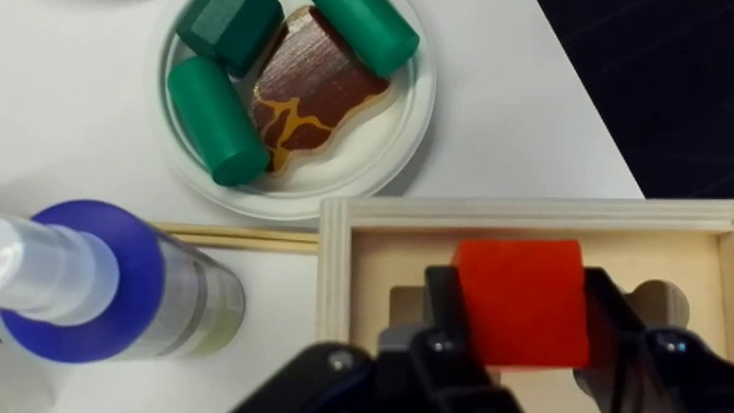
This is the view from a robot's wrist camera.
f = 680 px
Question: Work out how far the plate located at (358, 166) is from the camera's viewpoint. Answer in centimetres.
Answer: About 35.4 cm.

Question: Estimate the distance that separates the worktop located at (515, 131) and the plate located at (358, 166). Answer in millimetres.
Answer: ~87 mm

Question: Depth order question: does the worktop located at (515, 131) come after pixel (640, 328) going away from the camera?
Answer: Yes

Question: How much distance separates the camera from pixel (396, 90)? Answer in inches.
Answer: That's 14.3 in.

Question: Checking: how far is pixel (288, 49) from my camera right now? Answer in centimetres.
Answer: 36.0 cm from the camera.

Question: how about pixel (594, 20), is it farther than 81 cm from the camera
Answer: Yes

